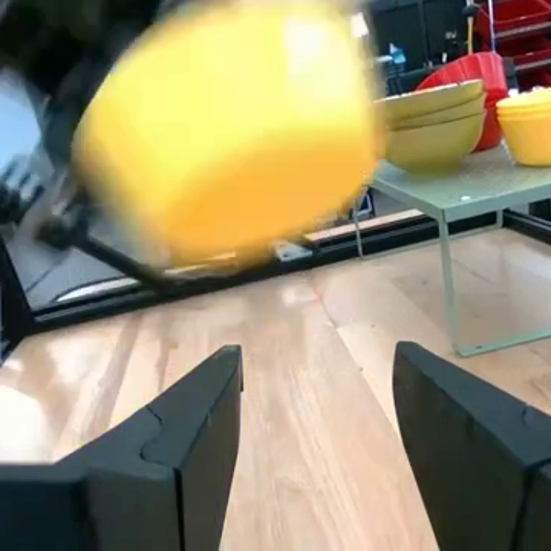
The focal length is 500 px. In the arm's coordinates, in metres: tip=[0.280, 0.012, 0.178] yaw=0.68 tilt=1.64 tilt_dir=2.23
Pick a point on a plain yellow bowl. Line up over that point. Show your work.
Plain yellow bowl: at (427, 147)
Where the gripper would land: below the image
Gap right in the image ≈ 0.151 m
Gap up in the image ≈ 0.391 m
Image right, in the arm's axes = (cos(yaw), sin(yaw)) = (cos(0.68), sin(0.68)) = (0.778, 0.629)
Image up, in the arm's axes = (-sin(yaw), cos(yaw)) = (-0.629, 0.778)
Move = gap right · image right + gap up · image up = 0.151 · (0.778, 0.629) + 0.391 · (-0.629, 0.778) = (-0.128, 0.399) m
Target = tip + move = (0.280, 0.012) + (-0.128, 0.399) = (0.152, 0.411) m
Length of the move = √((-0.128)² + 0.399²) = 0.419 m
Lined up before moving (within 0.02 m)? 0.419 ≥ 0.02, so no
